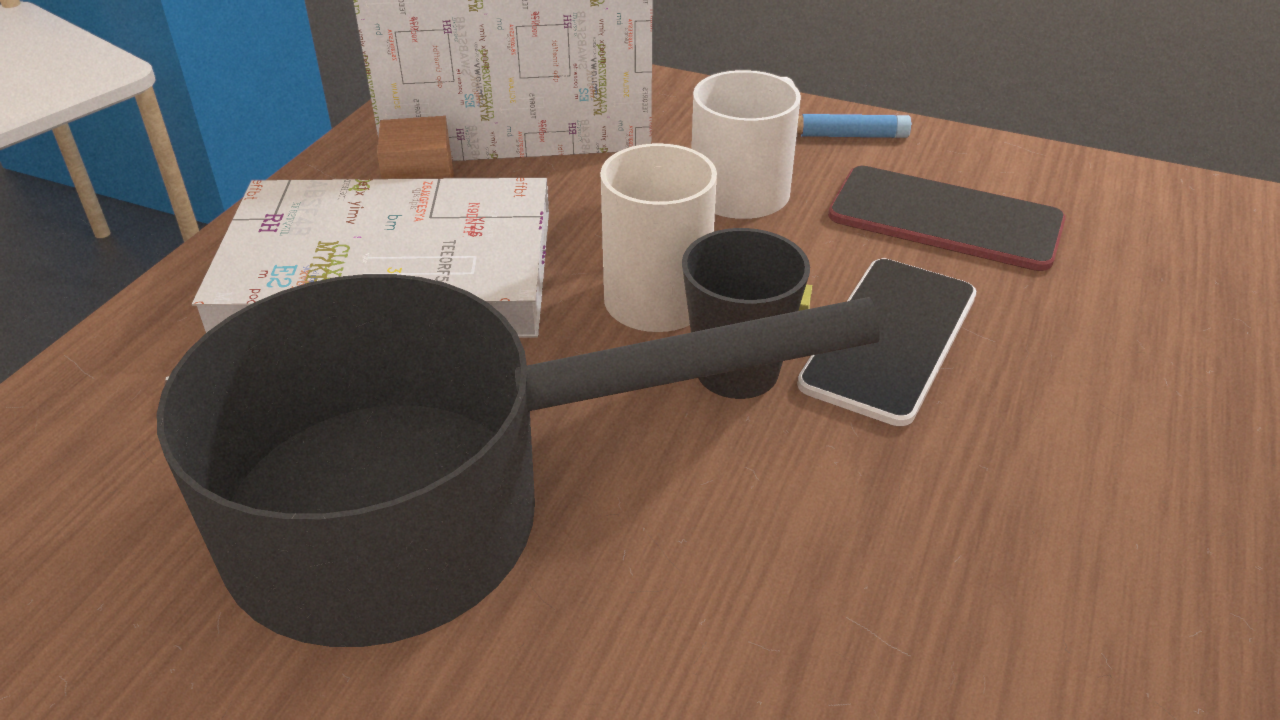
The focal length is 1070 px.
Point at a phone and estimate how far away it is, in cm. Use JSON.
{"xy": [949, 217], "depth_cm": 76.3}
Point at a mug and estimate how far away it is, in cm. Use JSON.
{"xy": [747, 143], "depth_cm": 73.6}
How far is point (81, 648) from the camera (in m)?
0.50
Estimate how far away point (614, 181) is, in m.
0.67
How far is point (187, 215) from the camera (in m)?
1.75
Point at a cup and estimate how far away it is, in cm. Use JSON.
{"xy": [743, 277], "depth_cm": 64.0}
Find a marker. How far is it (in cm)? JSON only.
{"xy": [854, 125], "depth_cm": 85.4}
